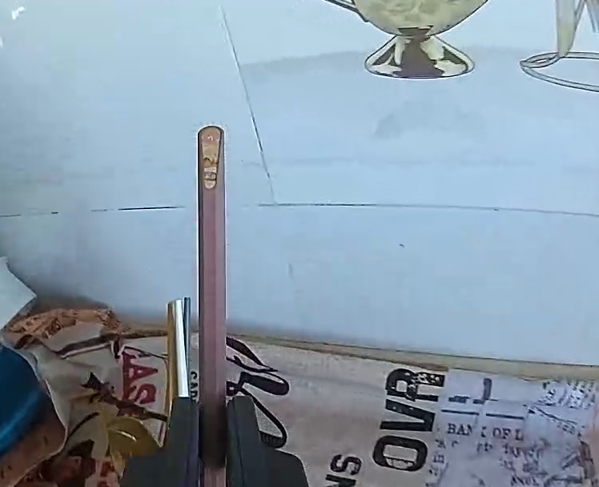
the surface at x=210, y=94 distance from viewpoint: 28 cm
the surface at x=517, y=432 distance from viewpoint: 34 cm
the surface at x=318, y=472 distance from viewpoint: 34 cm
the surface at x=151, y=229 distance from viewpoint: 36 cm
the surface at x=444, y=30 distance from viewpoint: 23 cm
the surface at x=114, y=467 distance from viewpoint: 36 cm
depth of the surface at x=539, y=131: 24 cm
